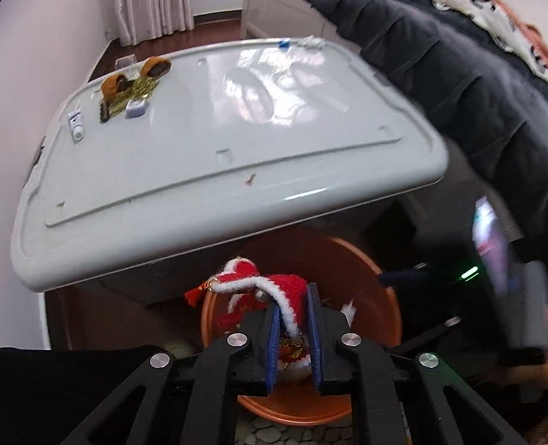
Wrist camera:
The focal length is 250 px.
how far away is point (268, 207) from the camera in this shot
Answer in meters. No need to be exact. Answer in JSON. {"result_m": 0.24}
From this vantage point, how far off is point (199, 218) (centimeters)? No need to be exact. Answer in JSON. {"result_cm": 23}
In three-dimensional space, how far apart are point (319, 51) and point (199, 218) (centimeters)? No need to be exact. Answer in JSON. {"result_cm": 46}
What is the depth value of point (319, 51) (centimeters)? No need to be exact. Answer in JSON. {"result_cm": 45}
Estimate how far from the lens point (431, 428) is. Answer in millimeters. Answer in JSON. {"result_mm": 36}
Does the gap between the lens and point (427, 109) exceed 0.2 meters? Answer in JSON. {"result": true}
